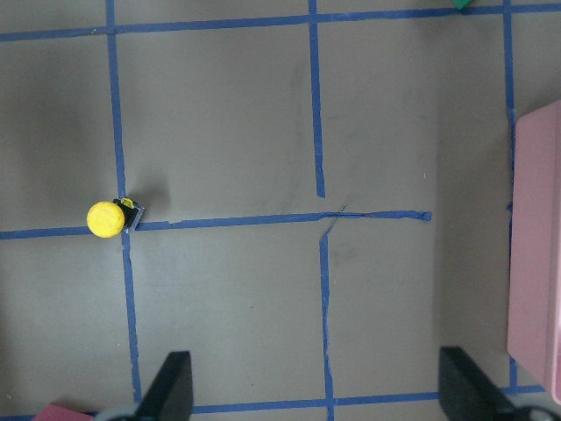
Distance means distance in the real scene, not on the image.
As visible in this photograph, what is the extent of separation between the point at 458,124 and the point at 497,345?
0.283m

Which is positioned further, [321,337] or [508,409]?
[321,337]

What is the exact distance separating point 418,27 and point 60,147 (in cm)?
45.7

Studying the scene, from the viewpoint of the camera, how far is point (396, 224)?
0.506m

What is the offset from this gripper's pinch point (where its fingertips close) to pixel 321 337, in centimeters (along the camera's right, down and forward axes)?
(3.8, 10.0, 35.2)

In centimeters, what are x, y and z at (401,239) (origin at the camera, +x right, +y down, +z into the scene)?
(14.9, 3.5, 50.7)

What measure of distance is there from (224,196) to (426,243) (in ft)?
0.844

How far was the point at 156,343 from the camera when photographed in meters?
0.510

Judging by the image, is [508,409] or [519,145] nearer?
[508,409]

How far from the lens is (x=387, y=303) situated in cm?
51.2

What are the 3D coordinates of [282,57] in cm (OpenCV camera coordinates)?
(0.1, -18.7, 49.1)

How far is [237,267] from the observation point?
0.506 metres

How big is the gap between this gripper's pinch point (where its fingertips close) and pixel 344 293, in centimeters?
35.9

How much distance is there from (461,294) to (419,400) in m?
0.146

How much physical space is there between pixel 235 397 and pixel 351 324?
17.4 centimetres

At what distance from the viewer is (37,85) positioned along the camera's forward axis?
19.23 inches

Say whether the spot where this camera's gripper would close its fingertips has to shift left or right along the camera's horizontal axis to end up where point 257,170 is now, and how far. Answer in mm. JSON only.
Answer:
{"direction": "left", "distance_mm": 42}

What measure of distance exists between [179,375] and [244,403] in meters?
0.432

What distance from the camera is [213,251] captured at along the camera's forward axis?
50.5 centimetres

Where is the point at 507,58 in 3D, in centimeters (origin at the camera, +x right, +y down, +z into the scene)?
(27.7, -18.8, 49.5)

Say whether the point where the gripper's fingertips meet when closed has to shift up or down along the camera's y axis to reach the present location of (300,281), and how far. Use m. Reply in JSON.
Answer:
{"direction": "down", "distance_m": 0.028}

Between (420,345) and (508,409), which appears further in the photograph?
(420,345)

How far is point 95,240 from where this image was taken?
50.2 cm

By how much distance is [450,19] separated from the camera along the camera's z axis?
1.613ft

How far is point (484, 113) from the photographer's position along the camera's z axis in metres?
0.499
